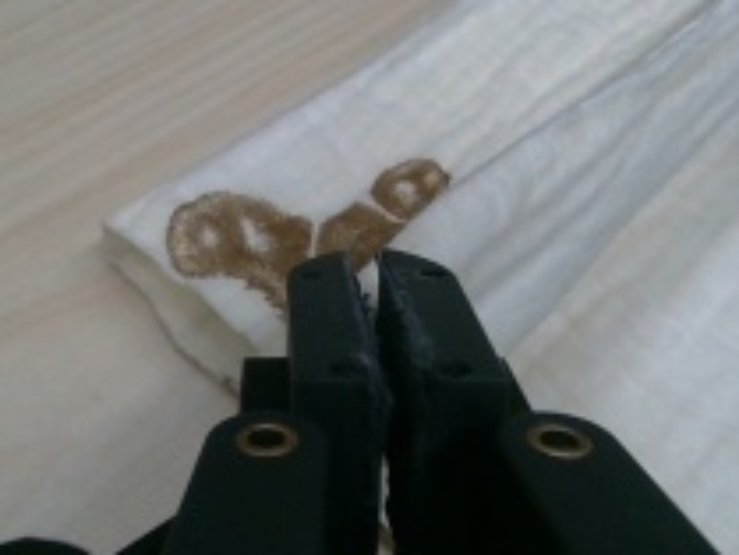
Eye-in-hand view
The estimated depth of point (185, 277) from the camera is 16.5 cm.
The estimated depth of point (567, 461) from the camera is 7.3 cm.
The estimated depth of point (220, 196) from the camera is 17.9 cm.
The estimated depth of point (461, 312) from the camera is 9.2 cm.
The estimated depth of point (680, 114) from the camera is 19.9 cm.
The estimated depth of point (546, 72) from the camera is 21.1 cm.
